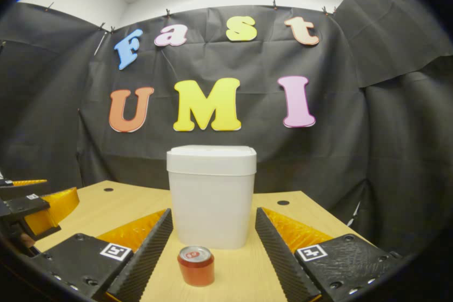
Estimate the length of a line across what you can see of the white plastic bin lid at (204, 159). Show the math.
Actual size ≈ 19.7 cm
Endpoints: (166, 159), (255, 161)
Size in pixels = sqrt((255 - 166)^2 + (161 - 159)^2) = 89 px
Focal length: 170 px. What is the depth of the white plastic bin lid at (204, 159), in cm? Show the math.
Distance = focal length * actual size / size in pixels = 170 * 19.7 / 89 = 37.6 cm
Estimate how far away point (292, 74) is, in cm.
80.4
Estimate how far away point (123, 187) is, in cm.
84.8
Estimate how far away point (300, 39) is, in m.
0.783
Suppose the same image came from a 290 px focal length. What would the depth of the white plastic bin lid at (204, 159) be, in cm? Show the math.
Distance = focal length * actual size / size in pixels = 290 * 19.7 / 89 = 64.2 cm
